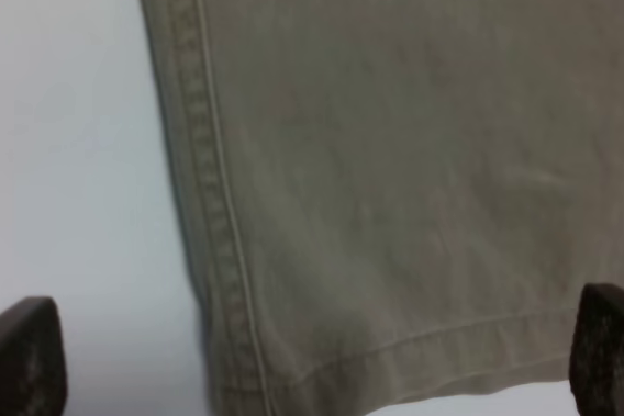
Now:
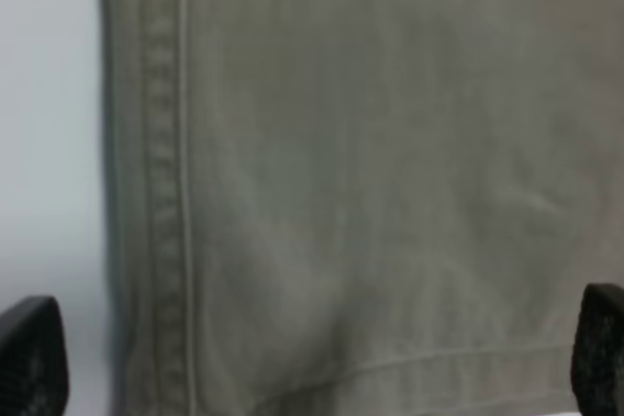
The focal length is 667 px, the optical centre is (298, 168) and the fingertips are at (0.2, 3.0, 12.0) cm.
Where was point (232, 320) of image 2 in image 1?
[283, 300]
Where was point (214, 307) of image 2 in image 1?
[268, 292]
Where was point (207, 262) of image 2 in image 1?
[255, 258]
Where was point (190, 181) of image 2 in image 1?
[233, 195]
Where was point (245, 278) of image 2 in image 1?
[288, 266]
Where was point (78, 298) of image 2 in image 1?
[166, 295]
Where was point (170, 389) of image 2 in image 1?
[243, 358]
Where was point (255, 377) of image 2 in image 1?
[310, 345]
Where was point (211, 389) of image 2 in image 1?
[274, 356]
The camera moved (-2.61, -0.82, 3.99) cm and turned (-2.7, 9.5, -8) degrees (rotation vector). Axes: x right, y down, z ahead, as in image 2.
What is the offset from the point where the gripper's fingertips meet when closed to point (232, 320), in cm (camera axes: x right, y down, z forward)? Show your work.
Match in image 1: (283, 300)
Lens distortion: small
With the camera's turn undone = (283, 300) rotated by (2.7, -9.5, 8) degrees = (155, 259)
Disparity in x = 155 - 232 = -77 px
Pixels from centre = 155 - 298 = -143 px
Depth = (focal length × move right - pixels from centre × move ahead) / disparity = (667 × (-2.61) - (-143) × 3.99) / (-77) = (-1740.87 - (-570.57)) / (-77) = -1170.3 / (-77) = 15.2 cm
Right of the camera = (x - centre x) × depth / focal length = (232 - 298) × 15.2 / 667 = -1.5 cm
Down from the camera = (y - centre y) × depth / focal length = (320 - 168) × 15.2 / 667 = 3.5 cm
Offset = (right, down, depth) - fingertips = (-1.5, 3.5, 15.2) - (0.2, 3.0, 12.0) = (-1.7, 0.5, 3.2) cm
Between the fingers? no
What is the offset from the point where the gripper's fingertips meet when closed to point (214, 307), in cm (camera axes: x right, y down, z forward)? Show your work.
Match in image 1: (268, 292)
Lens distortion: small
With the camera's turn undone = (268, 292) rotated by (2.7, -9.5, 8) degrees = (141, 249)
Disparity in x = 141 - 214 = -73 px
Pixels from centre = 141 - 298 = -157 px
Depth = (focal length × move right - pixels from centre × move ahead) / disparity = (667 × (-2.61) - (-157) × 3.99) / (-73) = (-1740.87 - (-626.43)) / (-73) = -1114.44 / (-73) = 15.3 cm
Right of the camera = (x - centre x) × depth / focal length = (214 - 298) × 15.3 / 667 = -1.9 cm
Down from the camera = (y - centre y) × depth / focal length = (307 - 168) × 15.3 / 667 = 3.2 cm
Offset = (right, down, depth) - fingertips = (-1.9, 3.2, 15.3) - (0.2, 3.0, 12.0) = (-2.1, 0.2, 3.3) cm
Between the fingers? no
